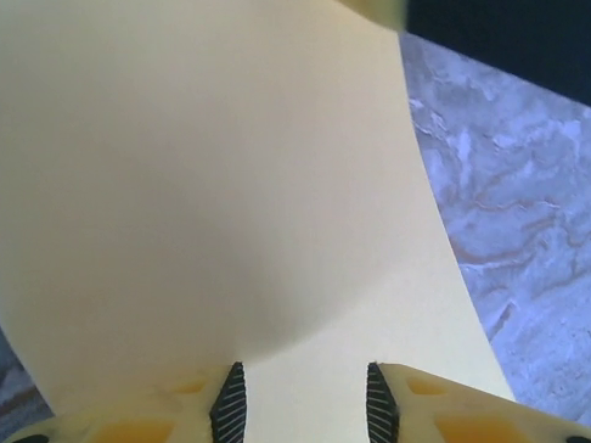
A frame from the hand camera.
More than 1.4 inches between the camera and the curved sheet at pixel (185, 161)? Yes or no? yes
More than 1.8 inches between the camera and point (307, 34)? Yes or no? yes
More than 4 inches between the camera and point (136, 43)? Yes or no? no
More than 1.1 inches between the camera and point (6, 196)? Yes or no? yes
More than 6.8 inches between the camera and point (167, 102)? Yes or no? no
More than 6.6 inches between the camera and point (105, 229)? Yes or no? no
